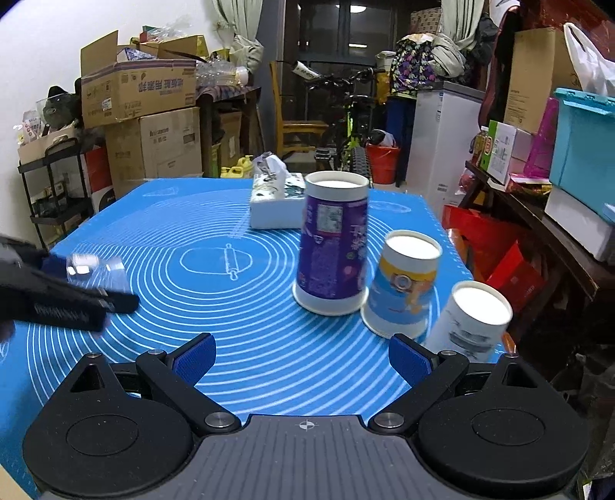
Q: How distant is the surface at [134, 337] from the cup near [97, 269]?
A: Approximately 8.8 cm.
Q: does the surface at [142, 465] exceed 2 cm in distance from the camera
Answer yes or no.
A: Yes.
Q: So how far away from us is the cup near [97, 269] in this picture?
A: The cup near [97, 269] sits about 18.0 cm away.
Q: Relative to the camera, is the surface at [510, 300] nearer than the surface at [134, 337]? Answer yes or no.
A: No.
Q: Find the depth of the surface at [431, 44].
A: That's 134.6 cm.
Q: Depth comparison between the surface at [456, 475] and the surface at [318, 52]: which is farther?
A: The surface at [318, 52] is further away.
